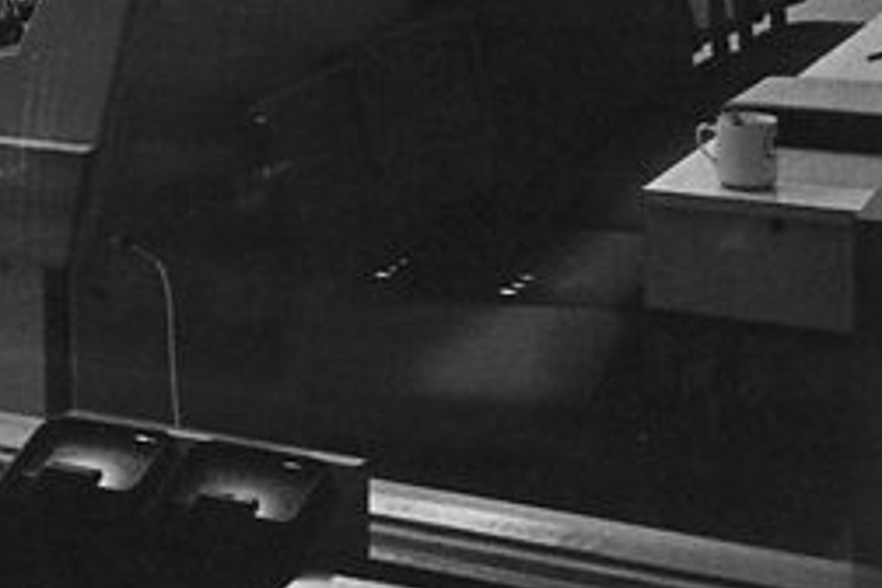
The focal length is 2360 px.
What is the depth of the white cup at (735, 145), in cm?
270.5
